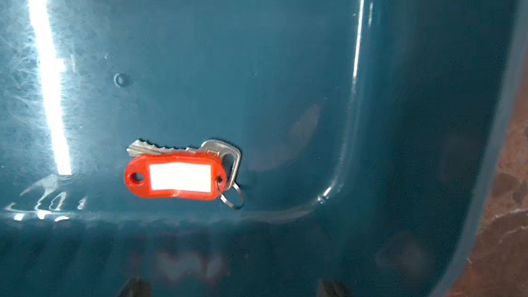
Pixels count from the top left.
How long is the orange-red tag at pixel (x=182, y=173) in actual size?
A) 0.3 inches
B) 1.9 inches
C) 0.5 inches
D) 1.0 inches
-> B
How broad is the orange-red tag at pixel (x=182, y=173)?
A) 0.9 inches
B) 0.4 inches
-> A
